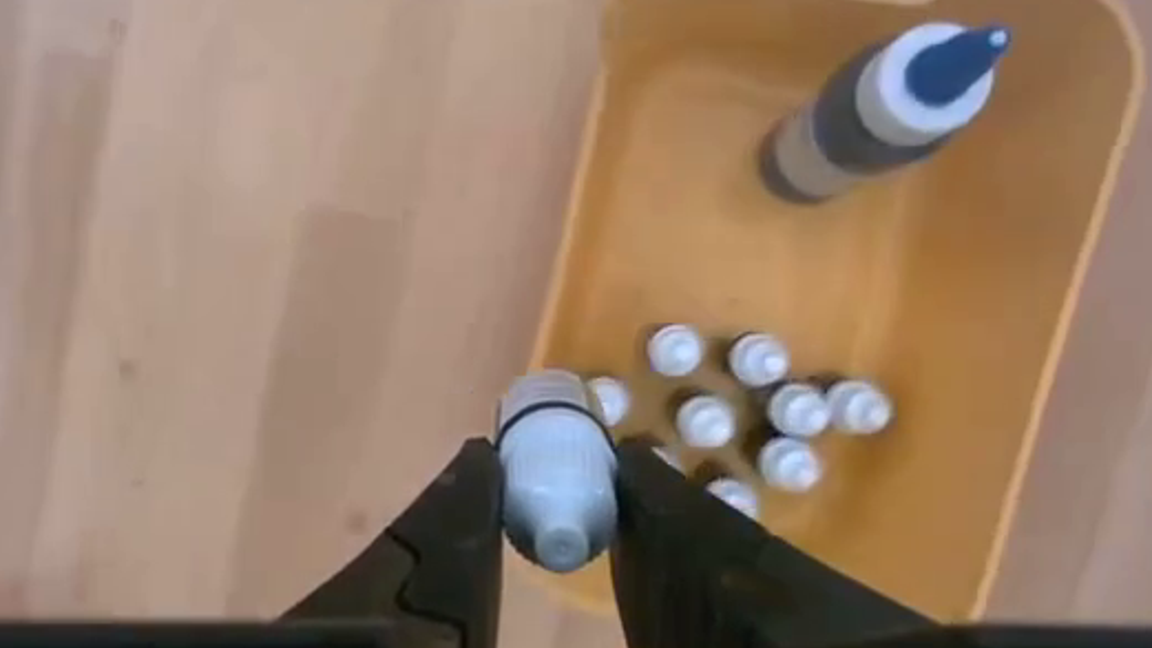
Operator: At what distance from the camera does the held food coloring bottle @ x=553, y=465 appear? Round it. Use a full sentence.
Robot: From where the picture was taken, the held food coloring bottle @ x=553, y=465 is about 9 cm away.
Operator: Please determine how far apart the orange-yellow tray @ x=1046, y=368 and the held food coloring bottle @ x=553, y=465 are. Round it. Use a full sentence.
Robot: The 3D distance between the orange-yellow tray @ x=1046, y=368 and the held food coloring bottle @ x=553, y=465 comes to 19 cm.
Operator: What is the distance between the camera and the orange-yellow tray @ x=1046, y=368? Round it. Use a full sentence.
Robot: Relative to the camera, the orange-yellow tray @ x=1046, y=368 sits at a depth of 21 cm.
